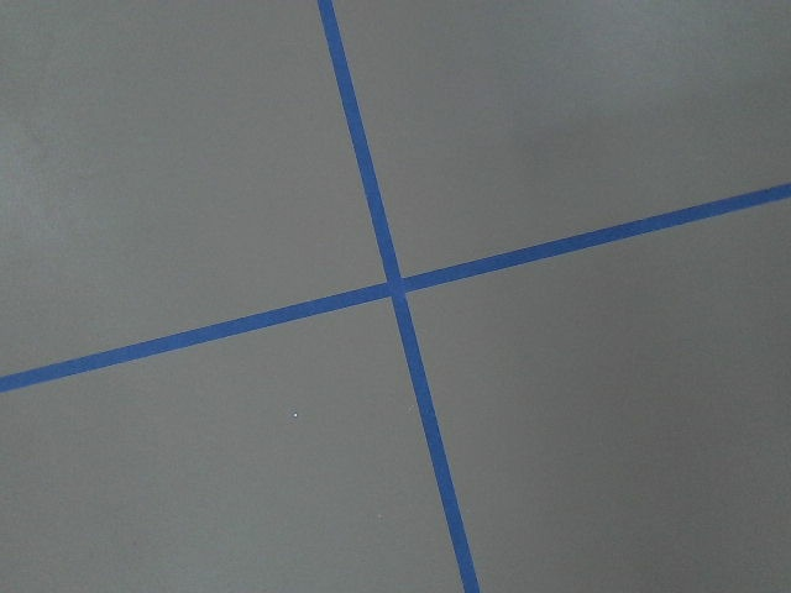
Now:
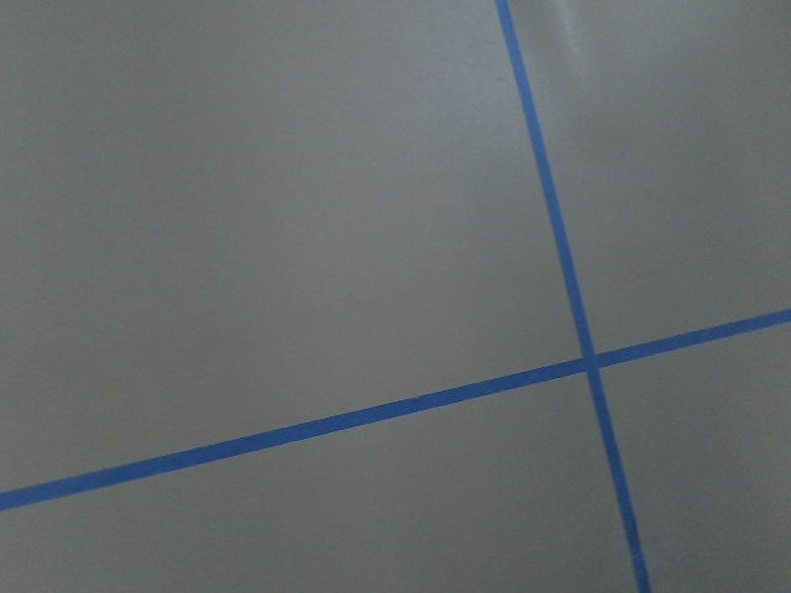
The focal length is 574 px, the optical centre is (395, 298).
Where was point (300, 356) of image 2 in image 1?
[636, 150]
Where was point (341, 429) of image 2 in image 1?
[678, 218]
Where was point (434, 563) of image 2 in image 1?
[772, 344]
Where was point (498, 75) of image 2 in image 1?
out of view
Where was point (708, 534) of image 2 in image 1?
out of view
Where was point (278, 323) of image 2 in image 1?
[614, 119]
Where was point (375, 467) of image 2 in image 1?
[712, 254]
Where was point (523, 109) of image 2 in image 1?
out of view
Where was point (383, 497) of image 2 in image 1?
[721, 281]
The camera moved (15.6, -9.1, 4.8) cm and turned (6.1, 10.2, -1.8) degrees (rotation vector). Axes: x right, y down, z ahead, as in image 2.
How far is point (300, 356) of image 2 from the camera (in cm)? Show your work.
Same point in image 1: (636, 150)
Lens distortion: small
Corrected for the turn = (636, 150) rotated by (-6.1, -10.2, 1.8) degrees = (523, 226)
Parallax in x = 523 - 300 = 223 px
Pixels from centre = 523 - 395 = 128 px
Depth = (focal length * move right - pixels from centre * move ahead) / parallax = (574 * 15.6 - 128 * 4.8) / 223 = (8954.4 - 614.4) / 223 = 8340 / 223 = 37.4 cm
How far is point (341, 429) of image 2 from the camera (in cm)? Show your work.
Same point in image 1: (678, 218)
Lens distortion: small
Corrected for the turn = (678, 218) rotated by (-6.1, -10.2, 1.8) degrees = (560, 290)
Parallax in x = 560 - 341 = 219 px
Pixels from centre = 560 - 395 = 165 px
Depth = (focal length * move right - pixels from centre * move ahead) / parallax = (574 * 15.6 - 165 * 4.8) / 219 = (8954.4 - 792) / 219 = 8162.4 / 219 = 37.3 cm
